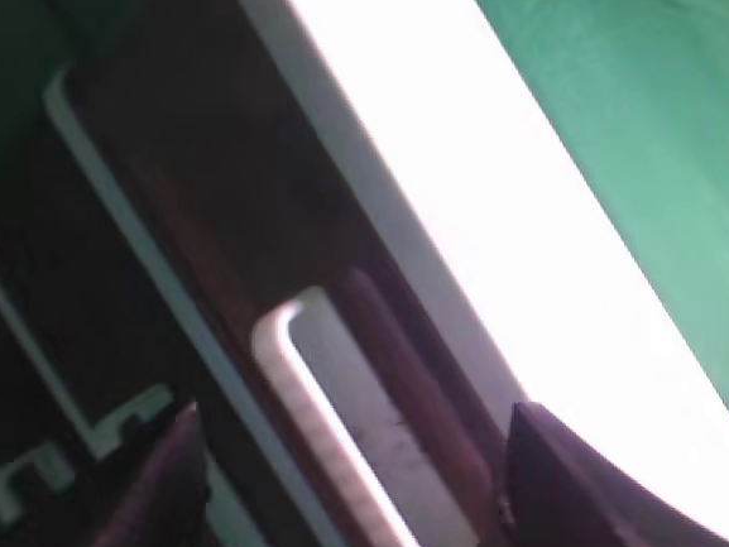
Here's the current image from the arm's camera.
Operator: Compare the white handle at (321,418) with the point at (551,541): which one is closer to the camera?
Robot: The point at (551,541).
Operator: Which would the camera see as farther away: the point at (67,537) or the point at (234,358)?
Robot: The point at (234,358).
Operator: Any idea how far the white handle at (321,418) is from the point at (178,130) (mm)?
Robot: Around 107mm.
